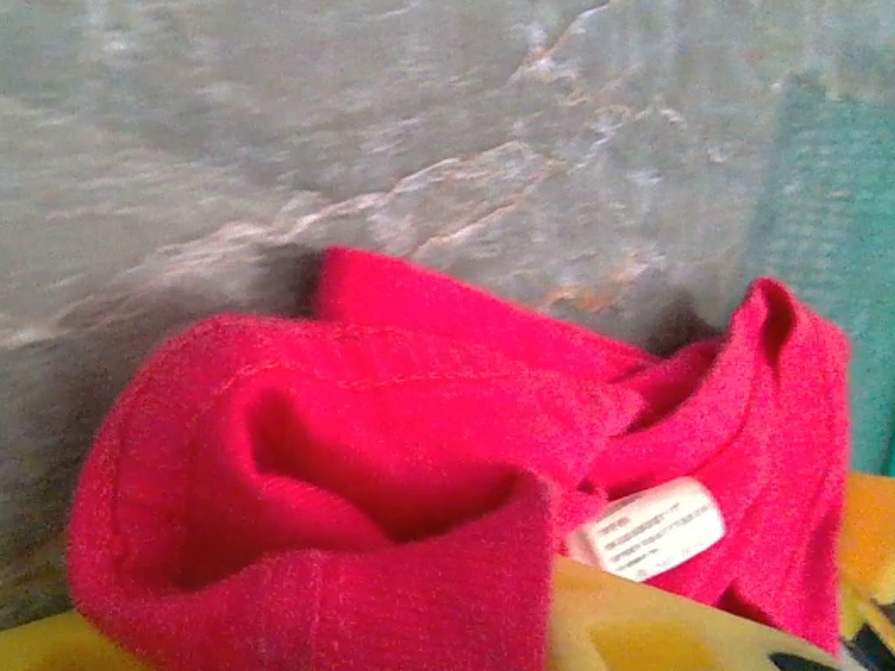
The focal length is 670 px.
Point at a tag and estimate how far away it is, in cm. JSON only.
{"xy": [648, 529], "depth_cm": 12.5}
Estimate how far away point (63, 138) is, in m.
0.070
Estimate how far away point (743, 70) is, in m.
0.181
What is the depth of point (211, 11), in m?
0.079
